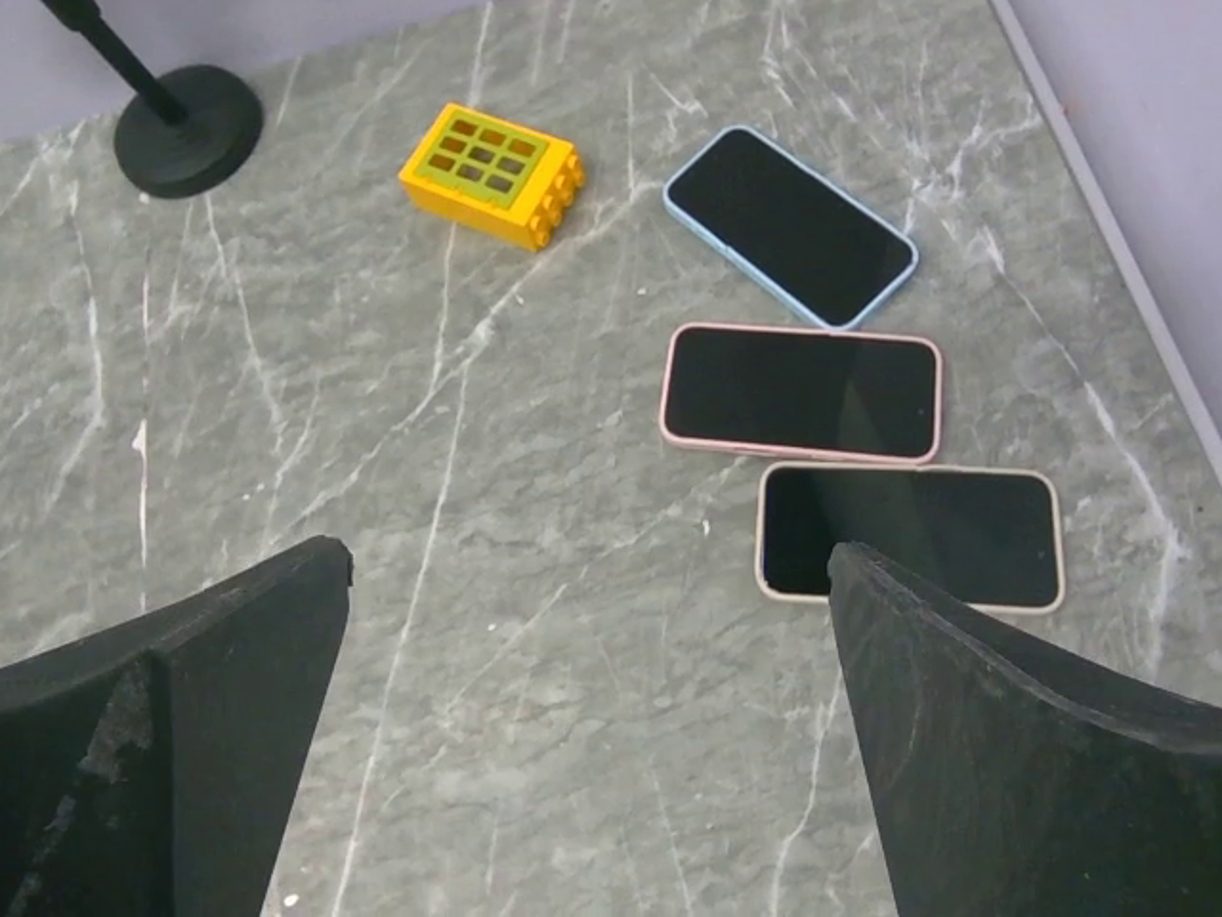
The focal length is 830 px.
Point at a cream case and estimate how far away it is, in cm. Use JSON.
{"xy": [911, 533], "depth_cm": 42.9}
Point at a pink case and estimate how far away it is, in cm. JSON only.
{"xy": [802, 392], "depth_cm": 46.1}
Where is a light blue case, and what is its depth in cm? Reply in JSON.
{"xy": [789, 224], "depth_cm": 49.5}
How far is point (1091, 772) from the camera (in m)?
0.066
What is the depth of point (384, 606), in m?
0.468
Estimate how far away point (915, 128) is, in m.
0.518
